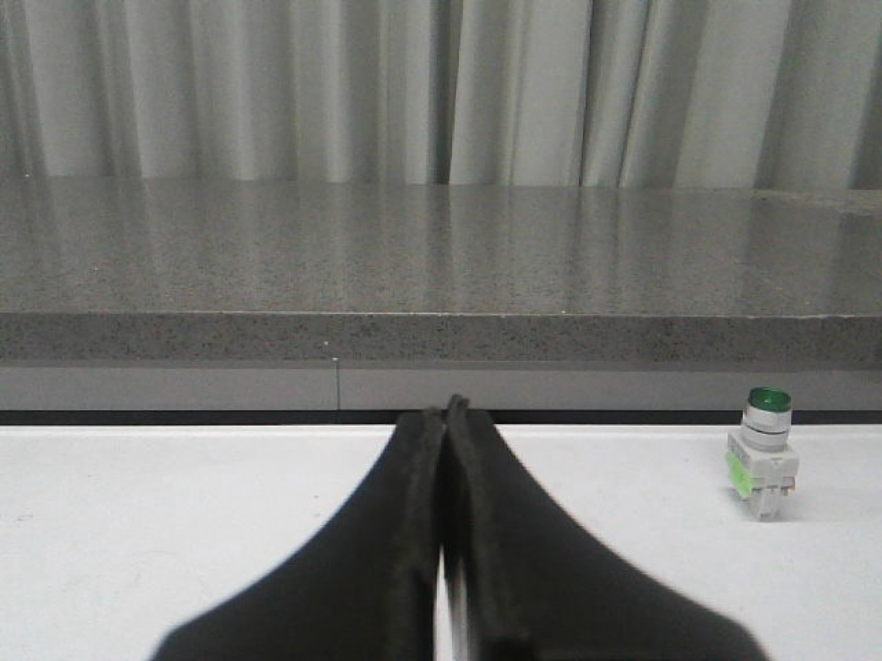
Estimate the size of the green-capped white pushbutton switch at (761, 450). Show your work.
Physical span ≈ 8.2 cm
Edge pixels: (753, 389), (770, 517)
Span in pixels = √((770 - 753)² + (517 - 389)²) = 129 px
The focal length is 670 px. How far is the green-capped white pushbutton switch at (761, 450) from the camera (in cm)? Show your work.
Distance = focal length · physical span / span in pixels = 670 · 8.2 / 129 = 42.6 cm
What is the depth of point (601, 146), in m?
1.103
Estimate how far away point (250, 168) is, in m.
1.095
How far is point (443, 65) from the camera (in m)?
1.075
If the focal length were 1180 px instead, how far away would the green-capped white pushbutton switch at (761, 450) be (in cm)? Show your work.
Distance = focal length · physical span / span in pixels = 1180 · 8.2 / 129 = 75.0 cm
